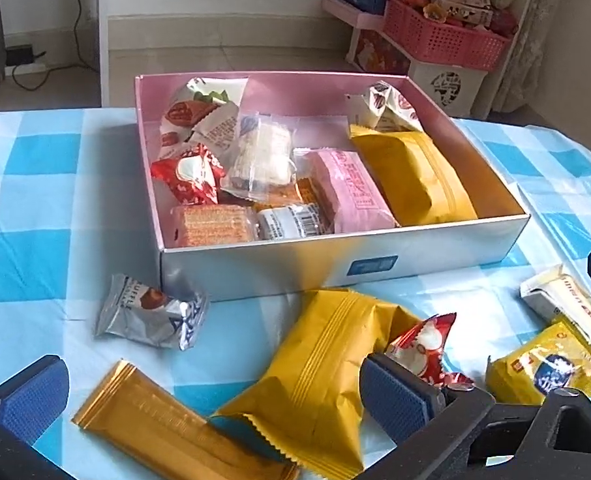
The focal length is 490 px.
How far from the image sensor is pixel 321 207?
0.322 metres

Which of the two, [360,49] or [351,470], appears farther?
[360,49]

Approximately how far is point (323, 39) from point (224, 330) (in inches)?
50.22

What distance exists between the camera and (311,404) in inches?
7.75

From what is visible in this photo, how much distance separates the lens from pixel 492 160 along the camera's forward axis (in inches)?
17.72

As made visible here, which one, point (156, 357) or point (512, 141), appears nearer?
point (156, 357)

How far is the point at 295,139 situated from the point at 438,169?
0.419 ft

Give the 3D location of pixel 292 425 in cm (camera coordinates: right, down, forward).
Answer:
(0.0, 7.9, 19.7)

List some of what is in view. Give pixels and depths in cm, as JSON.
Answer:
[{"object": "yellow pillow pack", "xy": [414, 177], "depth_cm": 32.6}, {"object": "barcode-stickered packet", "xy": [289, 223], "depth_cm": 30.7}, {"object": "pink wrapped bar", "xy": [351, 190], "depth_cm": 31.5}]

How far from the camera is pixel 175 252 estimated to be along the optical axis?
235 millimetres

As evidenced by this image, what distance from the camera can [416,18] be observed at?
100.6cm

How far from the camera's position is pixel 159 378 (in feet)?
0.758

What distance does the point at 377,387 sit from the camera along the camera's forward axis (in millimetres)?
125

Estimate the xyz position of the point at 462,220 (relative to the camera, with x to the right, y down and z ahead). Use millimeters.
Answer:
(115, -13, 320)

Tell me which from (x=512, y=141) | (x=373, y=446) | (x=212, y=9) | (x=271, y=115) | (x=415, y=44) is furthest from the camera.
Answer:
(x=212, y=9)

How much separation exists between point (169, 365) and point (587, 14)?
1.196m

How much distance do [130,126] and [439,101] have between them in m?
0.985

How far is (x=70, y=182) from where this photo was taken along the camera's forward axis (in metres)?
0.312
